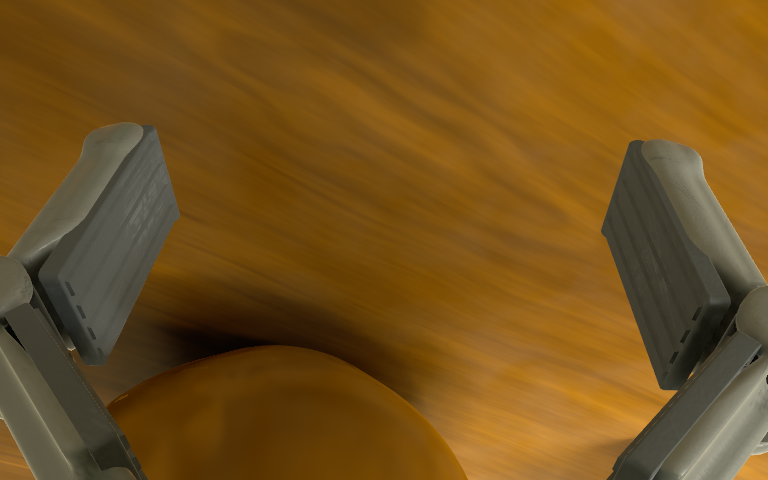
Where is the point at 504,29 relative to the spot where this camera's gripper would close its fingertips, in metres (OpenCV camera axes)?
(0.043, -0.064, 0.093)

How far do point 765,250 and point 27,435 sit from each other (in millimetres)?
315

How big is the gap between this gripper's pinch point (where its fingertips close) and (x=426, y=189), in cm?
14.6

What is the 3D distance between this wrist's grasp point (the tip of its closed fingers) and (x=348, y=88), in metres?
0.122

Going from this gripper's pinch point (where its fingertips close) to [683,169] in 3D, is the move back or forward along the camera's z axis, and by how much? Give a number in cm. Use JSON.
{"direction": "back", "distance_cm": 1.9}

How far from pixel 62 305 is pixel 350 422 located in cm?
18.6

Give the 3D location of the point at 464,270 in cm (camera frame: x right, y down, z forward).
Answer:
(4.1, 1.5, 31.5)

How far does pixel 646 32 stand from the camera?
227mm

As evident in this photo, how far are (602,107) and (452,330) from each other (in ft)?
0.497

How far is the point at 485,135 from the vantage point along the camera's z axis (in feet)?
0.853

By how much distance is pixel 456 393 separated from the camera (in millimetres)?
390

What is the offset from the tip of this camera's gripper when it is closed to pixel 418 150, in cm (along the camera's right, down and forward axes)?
(1.4, -2.5, 13.1)

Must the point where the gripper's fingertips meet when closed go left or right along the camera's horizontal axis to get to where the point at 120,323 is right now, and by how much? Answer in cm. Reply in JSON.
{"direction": "left", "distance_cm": 5.0}

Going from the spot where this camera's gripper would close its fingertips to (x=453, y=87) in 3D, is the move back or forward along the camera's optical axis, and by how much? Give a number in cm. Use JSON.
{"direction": "forward", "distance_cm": 11.0}

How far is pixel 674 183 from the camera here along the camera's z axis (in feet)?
0.372

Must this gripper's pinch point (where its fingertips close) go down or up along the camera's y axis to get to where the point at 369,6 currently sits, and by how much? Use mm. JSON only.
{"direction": "up", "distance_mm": 71}

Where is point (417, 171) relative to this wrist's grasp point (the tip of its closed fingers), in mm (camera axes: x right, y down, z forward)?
(14, -16, 138)

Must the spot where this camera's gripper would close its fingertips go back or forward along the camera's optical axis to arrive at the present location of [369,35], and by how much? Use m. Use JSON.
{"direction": "forward", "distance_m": 0.096}

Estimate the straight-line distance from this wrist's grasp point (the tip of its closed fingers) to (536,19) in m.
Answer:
0.124

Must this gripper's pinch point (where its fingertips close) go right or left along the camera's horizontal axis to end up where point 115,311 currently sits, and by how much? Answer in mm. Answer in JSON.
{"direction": "left", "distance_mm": 51}
